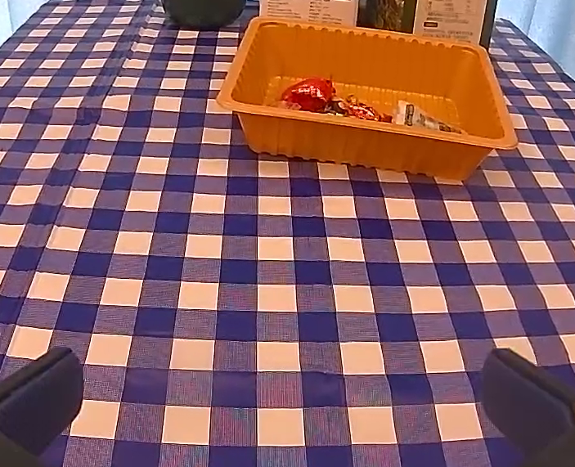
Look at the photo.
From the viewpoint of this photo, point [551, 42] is 103.1 centimetres away.
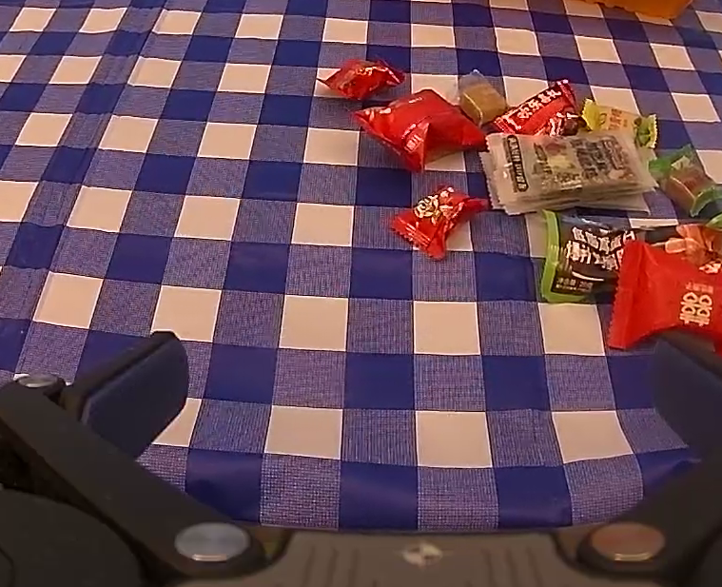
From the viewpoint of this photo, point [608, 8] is 45.8 centimetres away.
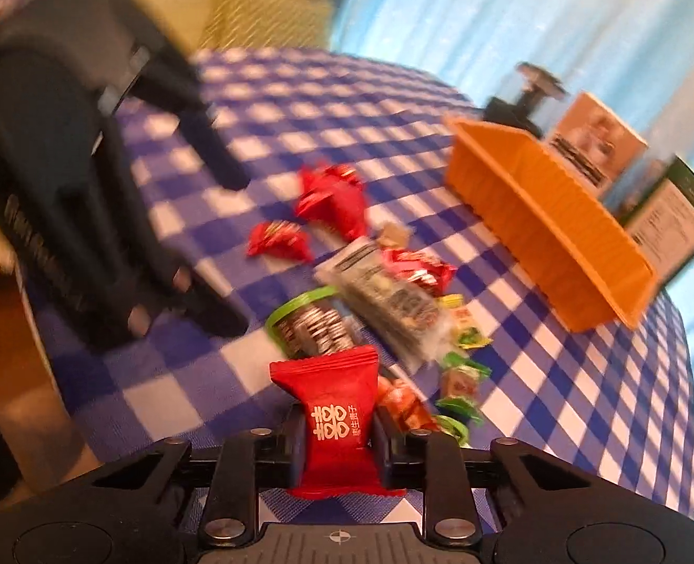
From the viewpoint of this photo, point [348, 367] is 14.3 centimetres away.
